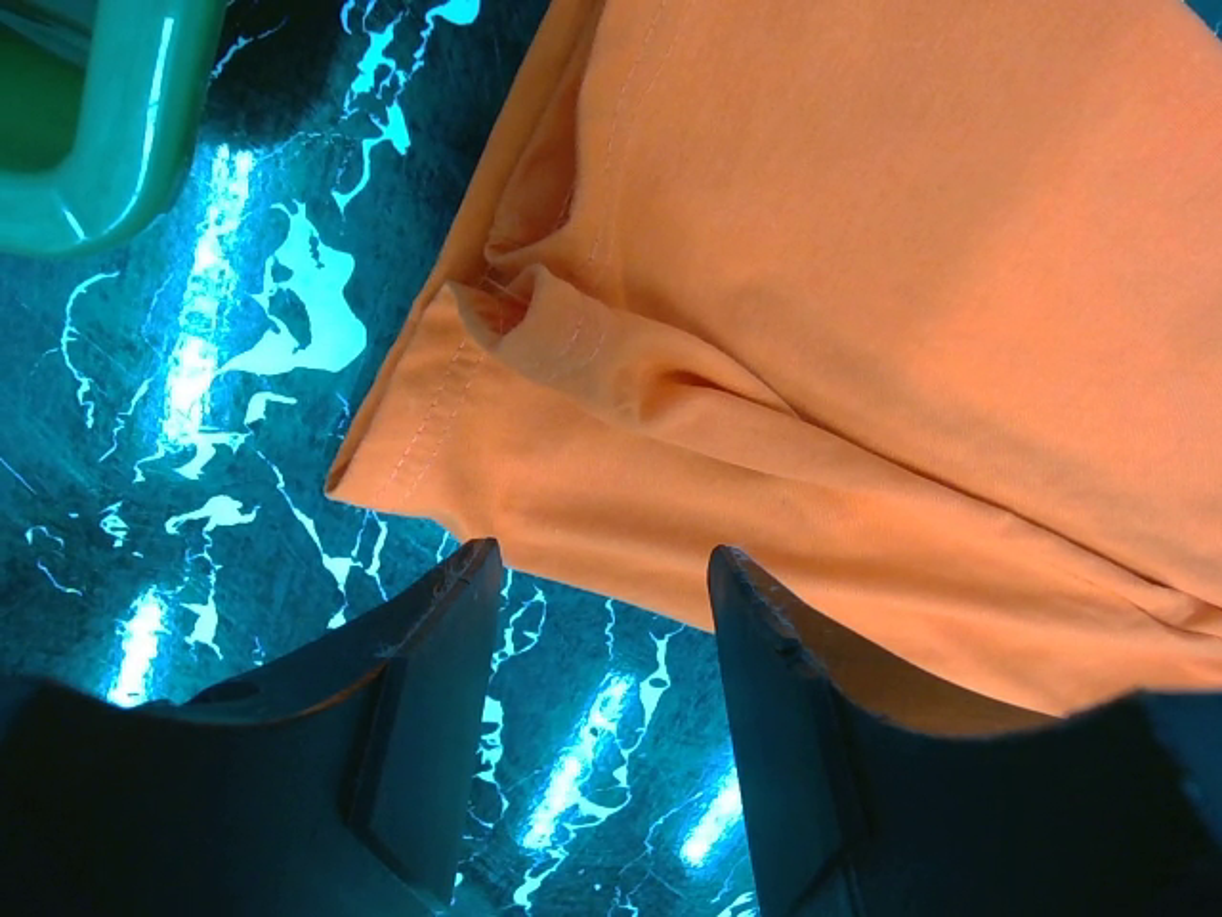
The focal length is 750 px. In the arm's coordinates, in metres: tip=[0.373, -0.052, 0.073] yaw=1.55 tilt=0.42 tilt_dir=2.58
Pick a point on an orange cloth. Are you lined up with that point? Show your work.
Orange cloth: at (837, 291)
Going straight down, the gripper lands at: (559, 436)
Error right in the picture ≈ 0.074 m
Error up in the picture ≈ 0.037 m
Picture right, in the arm's axes = (cos(yaw), sin(yaw)) = (cos(1.55), sin(1.55)) = (0.021, 1.000)
Picture up, in the arm's axes = (-sin(yaw), cos(yaw)) = (-1.000, 0.021)
Move = error right × picture right + error up × picture up = 0.074 × (0.021, 1.000) + 0.037 × (-1.000, 0.021) = (-0.035, 0.075) m
Target = tip + move = (0.373, -0.052) + (-0.035, 0.075) = (0.338, 0.023) m
Length of the move = √((-0.035)² + 0.075²) = 0.083 m
Lined up (within 0.02 m)? 0.083 ≥ 0.02, so no
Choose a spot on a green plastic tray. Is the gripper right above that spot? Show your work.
Green plastic tray: at (96, 134)
Going straight down, the gripper lands at: (559, 436)
Error right in the picture ≈ -0.069 m
Error up in the picture ≈ 0.080 m
Picture right, in the arm's axes = (cos(yaw), sin(yaw)) = (cos(1.55), sin(1.55)) = (0.021, 1.000)
Picture up, in the arm's axes = (-sin(yaw), cos(yaw)) = (-1.000, 0.021)
Move = error right × picture right + error up × picture up = -0.069 × (0.021, 1.000) + 0.080 × (-1.000, 0.021) = (-0.081, -0.067) m
Target = tip + move = (0.373, -0.052) + (-0.081, -0.067) = (0.292, -0.119) m
Length of the move = √((-0.081)² + (-0.067)²) = 0.105 m
Lined up (within 0.02 m)? 0.105 ≥ 0.02, so no
